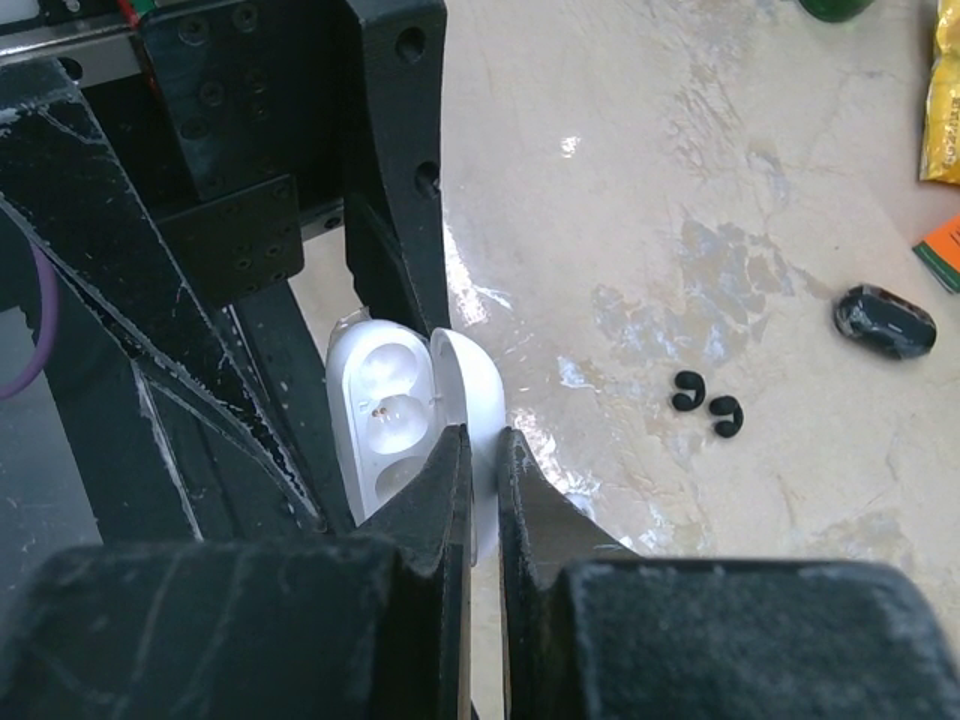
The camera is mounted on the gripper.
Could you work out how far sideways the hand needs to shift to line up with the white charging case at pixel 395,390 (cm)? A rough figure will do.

left: 2 cm

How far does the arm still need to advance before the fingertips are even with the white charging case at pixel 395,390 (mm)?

roughly 9 mm

